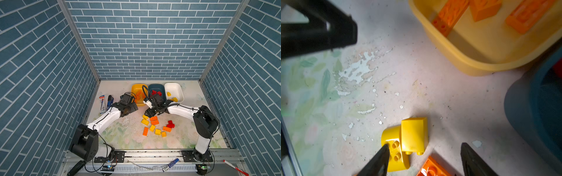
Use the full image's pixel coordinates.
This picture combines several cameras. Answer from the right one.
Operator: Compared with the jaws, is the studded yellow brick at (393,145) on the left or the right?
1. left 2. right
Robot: 1
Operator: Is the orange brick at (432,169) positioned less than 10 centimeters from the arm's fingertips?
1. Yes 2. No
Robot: 1
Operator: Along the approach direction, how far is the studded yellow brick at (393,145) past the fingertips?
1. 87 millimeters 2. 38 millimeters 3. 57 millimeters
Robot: 2
